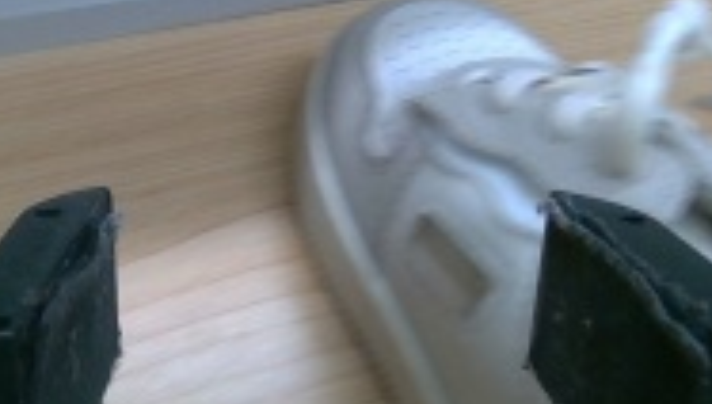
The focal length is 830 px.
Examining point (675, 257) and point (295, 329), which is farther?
point (295, 329)

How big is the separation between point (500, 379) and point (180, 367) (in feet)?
0.22

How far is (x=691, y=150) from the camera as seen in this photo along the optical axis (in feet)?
0.49

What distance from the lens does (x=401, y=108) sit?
177 millimetres

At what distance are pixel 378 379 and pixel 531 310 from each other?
2.19 inches

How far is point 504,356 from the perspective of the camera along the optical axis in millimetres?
140

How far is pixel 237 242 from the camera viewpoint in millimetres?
195

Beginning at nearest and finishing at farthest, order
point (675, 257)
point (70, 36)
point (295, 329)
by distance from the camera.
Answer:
point (675, 257)
point (295, 329)
point (70, 36)

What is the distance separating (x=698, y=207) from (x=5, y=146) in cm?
14.9

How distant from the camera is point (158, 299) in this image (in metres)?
0.18

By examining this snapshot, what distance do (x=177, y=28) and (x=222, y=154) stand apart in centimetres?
4.8

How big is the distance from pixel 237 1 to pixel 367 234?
3.85 inches

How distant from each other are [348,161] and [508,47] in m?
0.05

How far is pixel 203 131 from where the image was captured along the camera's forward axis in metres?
0.21

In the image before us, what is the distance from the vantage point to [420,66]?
7.36 inches

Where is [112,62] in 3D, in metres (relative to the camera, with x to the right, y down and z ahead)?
(-0.066, -0.038, 0.218)

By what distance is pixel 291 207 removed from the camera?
206mm

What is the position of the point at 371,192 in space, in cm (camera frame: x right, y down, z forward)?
(0.3, -0.2, 17.5)

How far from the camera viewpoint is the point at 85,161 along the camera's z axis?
0.20 meters

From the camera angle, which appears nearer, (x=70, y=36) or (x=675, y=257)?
(x=675, y=257)

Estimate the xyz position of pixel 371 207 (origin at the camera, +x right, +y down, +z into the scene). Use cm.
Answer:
(0.3, 0.1, 17.5)

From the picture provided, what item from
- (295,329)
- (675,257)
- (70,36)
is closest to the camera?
(675,257)
